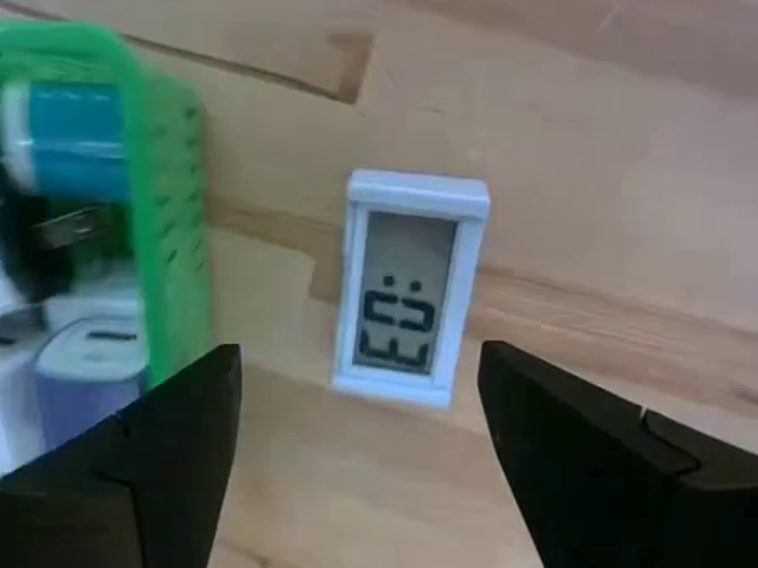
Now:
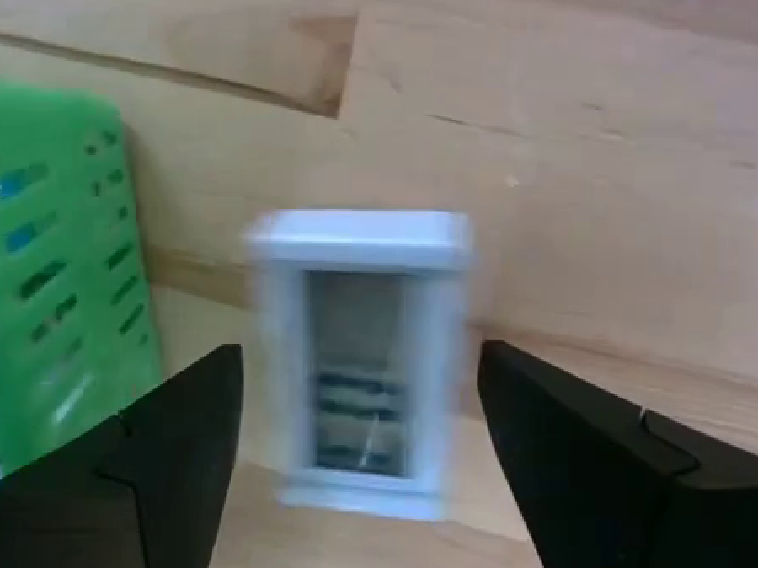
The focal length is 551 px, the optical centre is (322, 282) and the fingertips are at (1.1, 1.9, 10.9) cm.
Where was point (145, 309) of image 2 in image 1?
[206, 240]
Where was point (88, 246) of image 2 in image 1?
[178, 190]
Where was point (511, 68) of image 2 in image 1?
[474, 76]
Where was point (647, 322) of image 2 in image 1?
[569, 260]
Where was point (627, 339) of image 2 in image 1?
[554, 273]
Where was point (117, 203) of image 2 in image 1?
[190, 160]
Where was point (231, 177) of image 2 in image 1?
[276, 144]
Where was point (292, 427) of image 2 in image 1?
[347, 331]
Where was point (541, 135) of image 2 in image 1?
[492, 122]
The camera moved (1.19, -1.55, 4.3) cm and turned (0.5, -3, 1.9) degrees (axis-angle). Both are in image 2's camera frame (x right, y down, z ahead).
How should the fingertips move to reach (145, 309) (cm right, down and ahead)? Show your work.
In image 1: (206, 240)
Lens distortion: small
With the camera's turn undone = (206, 240) rotated by (-0.5, 3, -1.9) degrees = (235, 249)
Parallax in x = 235 - 145 = 90 px
Pixels from centre = 235 - 322 = -87 px
Depth = (focal length * move right - pixels from centre * move ahead) / parallax = (551 * 1.19 - (-87) * 4.3) / 90 = (655.69 - (-374.1)) / 90 = 1029.79 / 90 = 11.4 cm
Right of the camera = (x - centre x) * depth / focal length = (145 - 322) * 11.4 / 551 = -3.7 cm
Down from the camera = (y - centre y) * depth / focal length = (309 - 282) * 11.4 / 551 = 0.6 cm
Offset = (right, down, depth) - fingertips = (-3.7, 0.6, 11.4) - (1.1, 1.9, 10.9) = (-4.8, -1.3, 0.5) cm
Between the fingers? maybe
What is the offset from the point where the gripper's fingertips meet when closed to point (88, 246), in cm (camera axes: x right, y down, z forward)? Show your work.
In image 1: (178, 190)
Lens distortion: small
With the camera's turn undone = (178, 190) rotated by (-0.5, 3, -1.9) degrees = (206, 200)
Parallax in x = 206 - 88 = 118 px
Pixels from centre = 206 - 322 = -116 px
Depth = (focal length * move right - pixels from centre * move ahead) / parallax = (551 * 1.19 - (-116) * 4.3) / 118 = (655.69 - (-498.8)) / 118 = 1154.49 / 118 = 9.8 cm
Right of the camera = (x - centre x) * depth / focal length = (88 - 322) * 9.8 / 551 = -4.2 cm
Down from the camera = (y - centre y) * depth / focal length = (246 - 282) * 9.8 / 551 = -0.6 cm
Offset = (right, down, depth) - fingertips = (-4.2, -0.6, 9.8) - (1.1, 1.9, 10.9) = (-5.3, -2.5, -1.1) cm
Between the fingers? no
